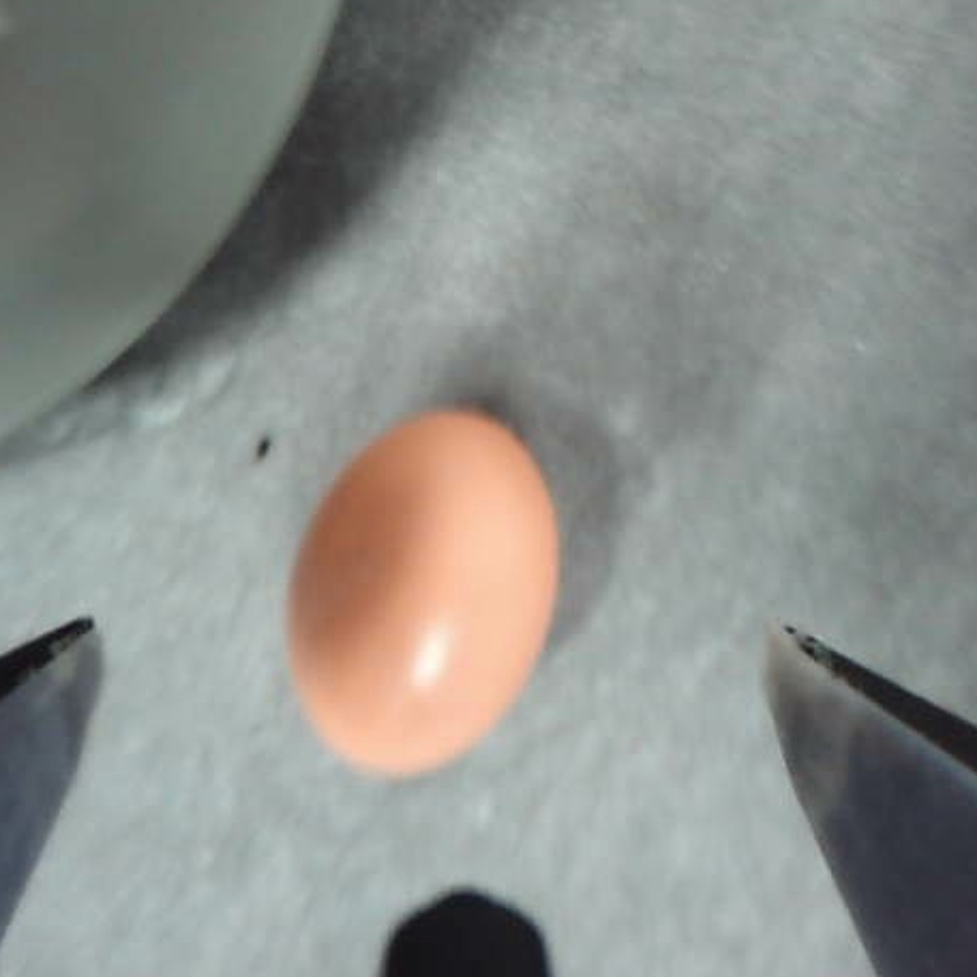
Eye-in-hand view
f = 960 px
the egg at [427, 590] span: 6.0 centimeters.
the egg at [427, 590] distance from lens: 14.6 centimeters.
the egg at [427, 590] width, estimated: 4.2 centimeters.
